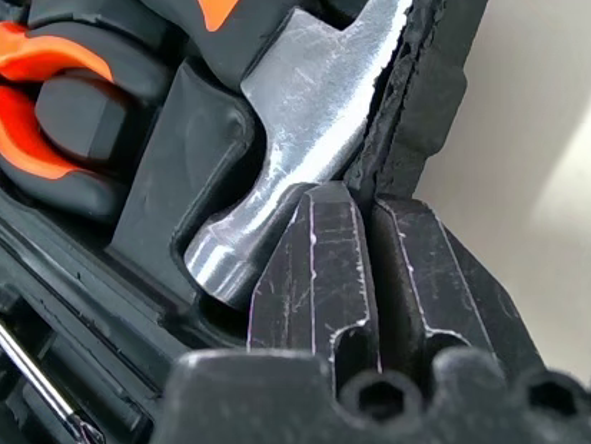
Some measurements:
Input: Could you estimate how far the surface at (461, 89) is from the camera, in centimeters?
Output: It's about 10.3 cm away.
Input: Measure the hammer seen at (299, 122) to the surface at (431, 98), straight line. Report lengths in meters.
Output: About 0.029 m apart.
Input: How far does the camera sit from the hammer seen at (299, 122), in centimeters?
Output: 11.6 cm from the camera.
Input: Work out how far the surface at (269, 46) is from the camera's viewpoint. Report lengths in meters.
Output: The depth is 0.124 m.
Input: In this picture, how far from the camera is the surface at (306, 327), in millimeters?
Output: About 64 mm.
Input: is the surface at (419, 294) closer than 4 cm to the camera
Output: No
